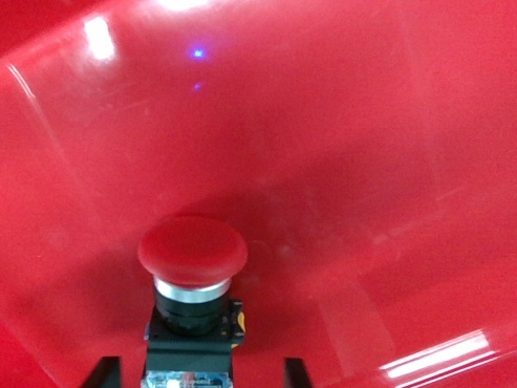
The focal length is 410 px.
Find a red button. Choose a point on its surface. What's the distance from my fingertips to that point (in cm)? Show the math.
Where the fingertips would meet: pixel (202, 376), depth ≈ 16.4 cm
Red button: pixel (195, 252), depth ≈ 14.0 cm
Forward = object depth − fingertip depth = 14.0 − 16.4 = -2.4 cm
Right of the fingertips ≈ -0.1 cm
Down from the fingertips ≈ -5.2 cm
Total distance = √(forward² + right² + down²) = √((-2.4)² + (-0.1)² + (-5.2)²) = 5.7 cm
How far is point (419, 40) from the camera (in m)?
0.136
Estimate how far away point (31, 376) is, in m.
0.182
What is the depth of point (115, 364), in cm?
14.9
